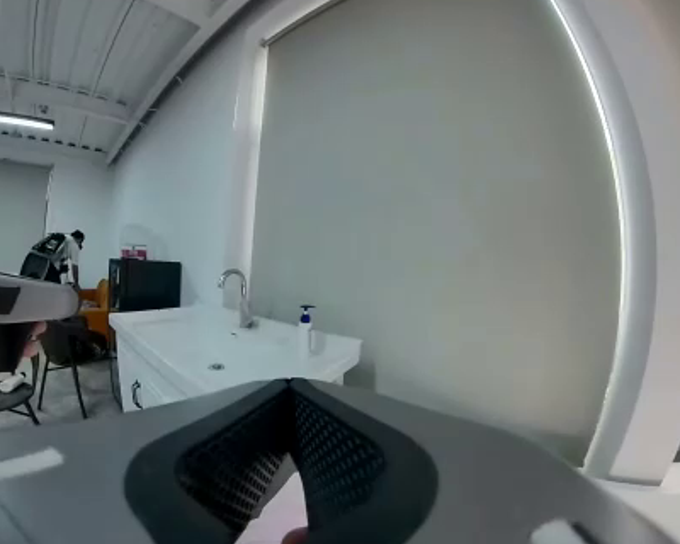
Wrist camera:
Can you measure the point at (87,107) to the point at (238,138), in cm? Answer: 250.0
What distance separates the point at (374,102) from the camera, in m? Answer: 0.963
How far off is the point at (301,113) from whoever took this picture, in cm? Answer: 116.4
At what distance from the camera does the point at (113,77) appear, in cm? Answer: 153.7
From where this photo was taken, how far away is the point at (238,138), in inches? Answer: 49.0
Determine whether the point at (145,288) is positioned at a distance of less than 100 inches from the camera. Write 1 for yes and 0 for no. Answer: 1
